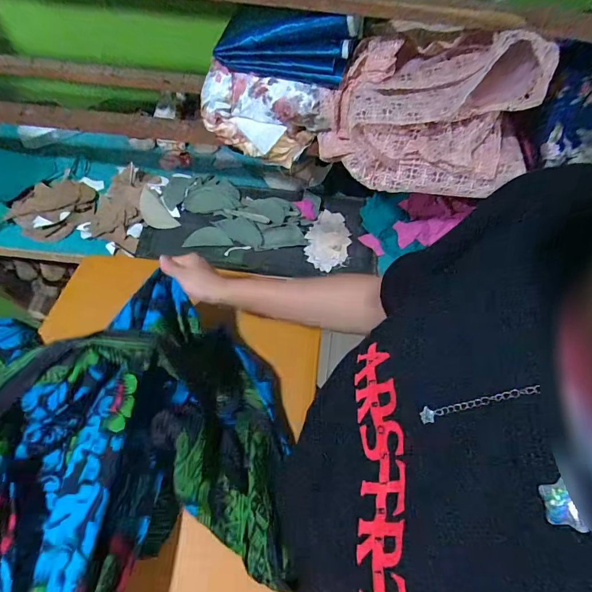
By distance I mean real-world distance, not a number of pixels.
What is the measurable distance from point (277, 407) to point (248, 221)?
451mm

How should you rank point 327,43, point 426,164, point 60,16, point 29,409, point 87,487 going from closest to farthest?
point 87,487, point 29,409, point 327,43, point 426,164, point 60,16

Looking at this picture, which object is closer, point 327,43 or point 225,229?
point 327,43

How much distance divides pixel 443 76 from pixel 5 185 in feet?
3.168

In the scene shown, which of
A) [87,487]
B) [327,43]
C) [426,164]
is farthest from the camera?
[426,164]

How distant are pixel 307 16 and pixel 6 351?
644 mm

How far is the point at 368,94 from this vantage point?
1.924ft

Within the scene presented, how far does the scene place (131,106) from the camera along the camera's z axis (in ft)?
3.419

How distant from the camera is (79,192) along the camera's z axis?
0.928m

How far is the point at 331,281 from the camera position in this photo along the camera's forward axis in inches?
19.71

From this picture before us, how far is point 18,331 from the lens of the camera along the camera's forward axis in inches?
24.64

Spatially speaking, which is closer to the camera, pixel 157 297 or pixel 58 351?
pixel 58 351

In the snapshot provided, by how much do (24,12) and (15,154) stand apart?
314mm

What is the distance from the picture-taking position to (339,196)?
952mm

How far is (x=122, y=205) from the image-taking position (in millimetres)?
895

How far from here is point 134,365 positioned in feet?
1.549

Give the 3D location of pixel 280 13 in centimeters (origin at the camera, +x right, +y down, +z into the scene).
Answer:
(-2.1, -37.5, 52.3)

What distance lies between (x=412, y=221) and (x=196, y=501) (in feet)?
2.297

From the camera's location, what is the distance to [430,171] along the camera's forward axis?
2.043 ft

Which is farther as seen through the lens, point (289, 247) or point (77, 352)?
point (289, 247)

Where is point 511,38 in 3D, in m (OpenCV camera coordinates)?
(0.269, -0.321, 0.492)

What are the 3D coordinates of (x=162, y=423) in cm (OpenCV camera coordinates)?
(-17.2, 16.3, 50.7)

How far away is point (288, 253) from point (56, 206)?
54.3 cm
